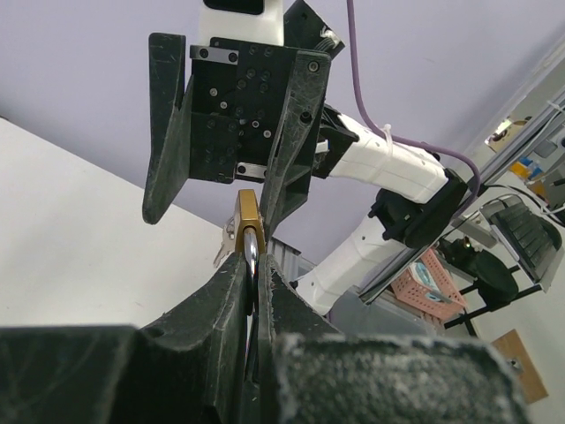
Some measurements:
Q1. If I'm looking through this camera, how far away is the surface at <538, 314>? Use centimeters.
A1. About 249.4 cm

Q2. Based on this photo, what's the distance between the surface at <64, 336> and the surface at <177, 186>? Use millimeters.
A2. About 226 mm

